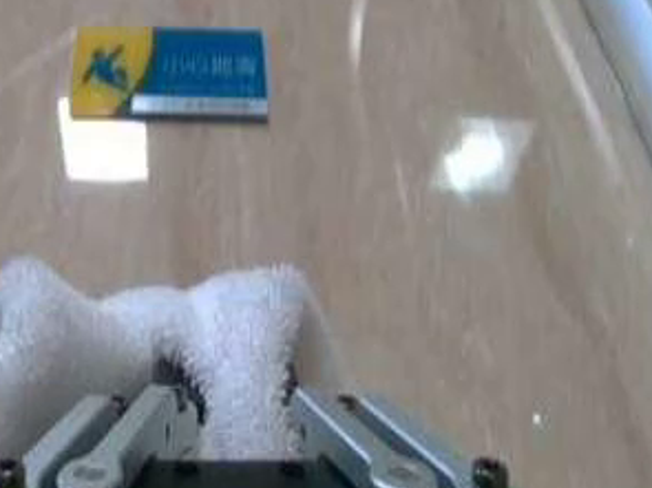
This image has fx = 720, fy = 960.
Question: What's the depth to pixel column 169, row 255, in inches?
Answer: 14.6 in from the camera.

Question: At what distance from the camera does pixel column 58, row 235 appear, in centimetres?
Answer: Approximately 36.4 cm.

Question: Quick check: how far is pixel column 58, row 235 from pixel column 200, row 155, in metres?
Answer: Looks like 0.088 m.

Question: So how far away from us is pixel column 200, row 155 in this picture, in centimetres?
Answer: It's about 40.5 cm away.

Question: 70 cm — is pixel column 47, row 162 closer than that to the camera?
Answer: Yes

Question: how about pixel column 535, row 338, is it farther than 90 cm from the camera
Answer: No

